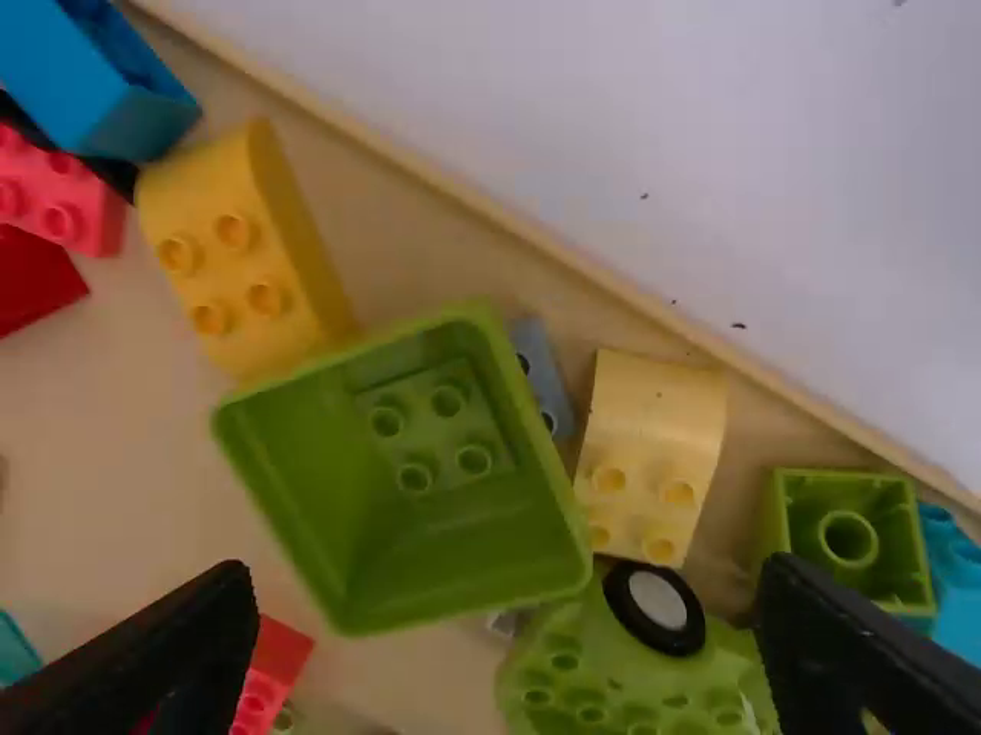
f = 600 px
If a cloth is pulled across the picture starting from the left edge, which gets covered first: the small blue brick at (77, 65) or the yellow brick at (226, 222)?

The small blue brick.

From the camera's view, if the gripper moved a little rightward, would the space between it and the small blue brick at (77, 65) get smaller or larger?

Larger.

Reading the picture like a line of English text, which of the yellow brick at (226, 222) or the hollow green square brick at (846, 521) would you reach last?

The hollow green square brick.

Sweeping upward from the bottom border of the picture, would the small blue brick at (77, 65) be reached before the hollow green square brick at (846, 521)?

No.

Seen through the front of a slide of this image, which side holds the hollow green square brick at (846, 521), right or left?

Right.

